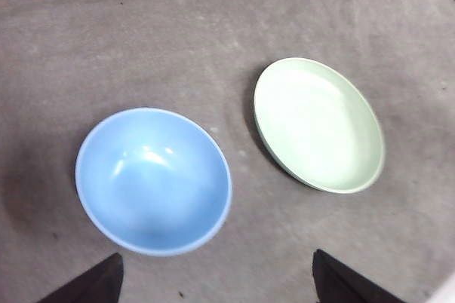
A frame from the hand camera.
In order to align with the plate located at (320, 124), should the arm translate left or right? right
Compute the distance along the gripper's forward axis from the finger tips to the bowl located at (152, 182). ~21.7 centimetres
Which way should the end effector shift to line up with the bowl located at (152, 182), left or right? left
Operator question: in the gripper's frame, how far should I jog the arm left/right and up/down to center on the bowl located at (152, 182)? left: 6.8 centimetres; down: 5.2 centimetres
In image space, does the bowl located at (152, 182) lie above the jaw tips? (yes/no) yes
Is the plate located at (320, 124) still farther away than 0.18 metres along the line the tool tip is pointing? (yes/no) yes
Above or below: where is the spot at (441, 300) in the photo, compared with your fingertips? below
